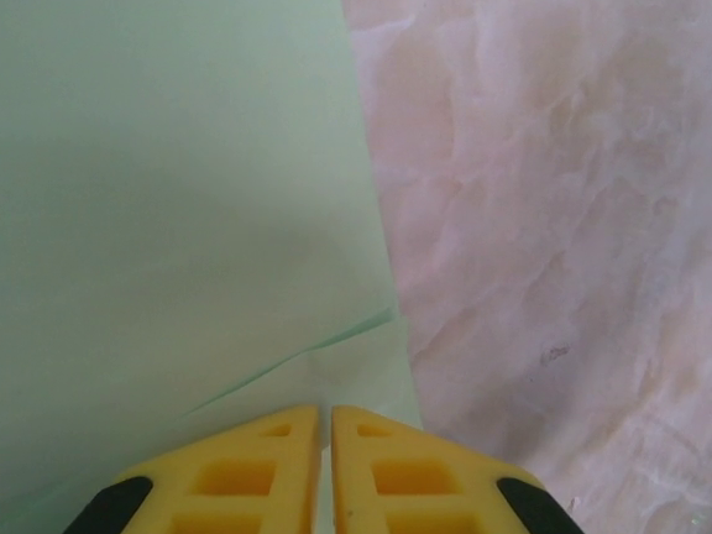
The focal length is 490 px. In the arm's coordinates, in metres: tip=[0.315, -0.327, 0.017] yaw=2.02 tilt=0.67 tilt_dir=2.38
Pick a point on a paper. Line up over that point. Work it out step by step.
Paper: pixel (156, 220)
Going straight down, the gripper lands at: (322, 426)
Gap right in the picture: about -0.028 m
Gap up in the picture: about 0.043 m
Picture right, in the arm's axes = (cos(yaw), sin(yaw)) = (cos(2.02), sin(2.02)) = (-0.434, 0.901)
Picture up, in the arm's axes = (-sin(yaw), cos(yaw)) = (-0.901, -0.434)
Move = gap right * picture right + gap up * picture up = -0.028 * (-0.434, 0.901) + 0.043 * (-0.901, -0.434) = (-0.027, -0.044) m
New position = tip + move = (0.315, -0.327) + (-0.027, -0.044) = (0.288, -0.371) m
Length of the move = sqrt((-0.027)^2 + (-0.044)^2) = 0.052 m
Lined up before moving (within 0.02 m)? 0.052 >= 0.02, so no
